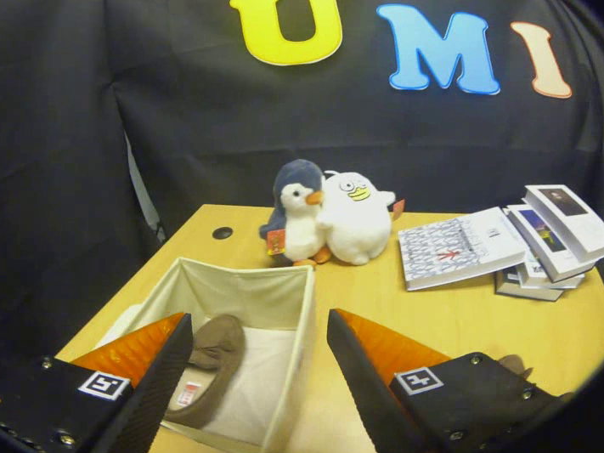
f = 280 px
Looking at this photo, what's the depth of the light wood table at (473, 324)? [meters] I'd estimate 0.387 m.
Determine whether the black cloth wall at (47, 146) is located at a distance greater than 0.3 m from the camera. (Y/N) Y.
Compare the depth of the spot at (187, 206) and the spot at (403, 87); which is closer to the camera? The spot at (403, 87) is in front.
